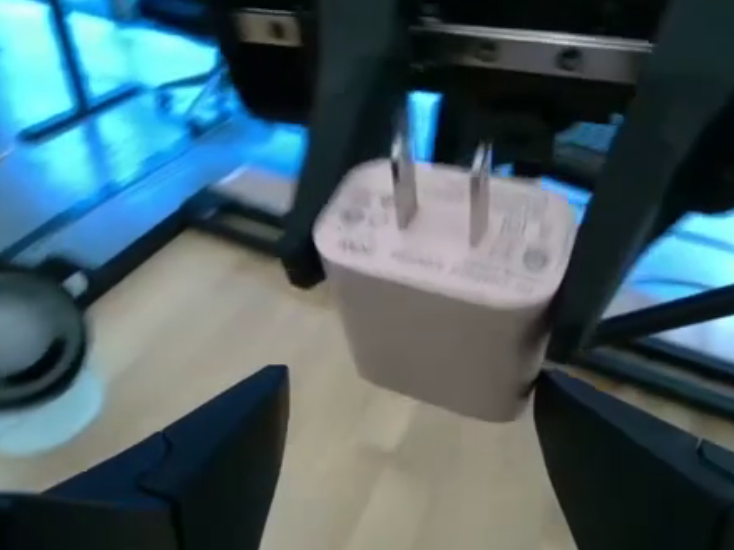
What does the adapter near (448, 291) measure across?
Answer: 3.9 centimetres
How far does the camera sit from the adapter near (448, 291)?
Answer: 8.7 centimetres
